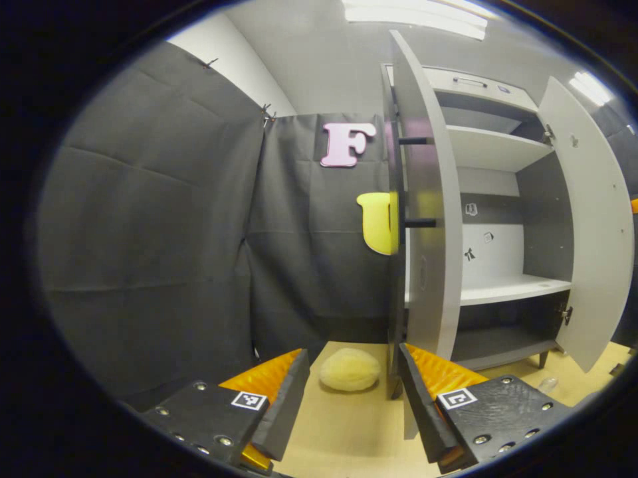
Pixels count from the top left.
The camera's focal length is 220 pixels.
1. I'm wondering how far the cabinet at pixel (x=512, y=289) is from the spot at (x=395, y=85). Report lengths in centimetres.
Roughly 66.4cm.
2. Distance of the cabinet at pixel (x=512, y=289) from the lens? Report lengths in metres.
I'd estimate 0.353m.
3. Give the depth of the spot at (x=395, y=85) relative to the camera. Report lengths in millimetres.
Maybe 376mm.
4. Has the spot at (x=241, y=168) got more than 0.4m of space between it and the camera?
Yes
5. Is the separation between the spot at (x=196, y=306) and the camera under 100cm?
Yes
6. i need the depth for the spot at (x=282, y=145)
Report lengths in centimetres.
About 106.0cm.
